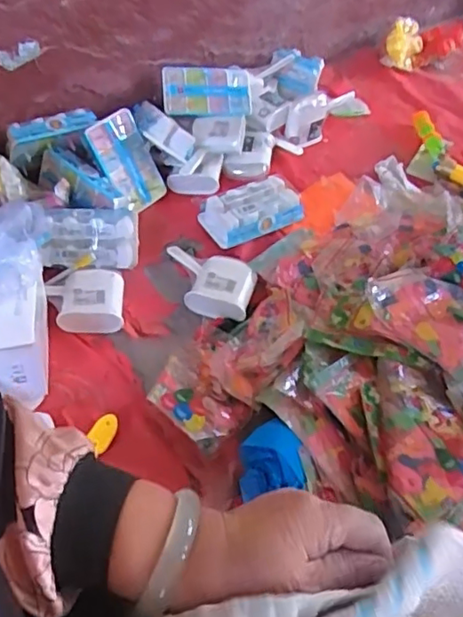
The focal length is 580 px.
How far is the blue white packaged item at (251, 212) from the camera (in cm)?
110.9
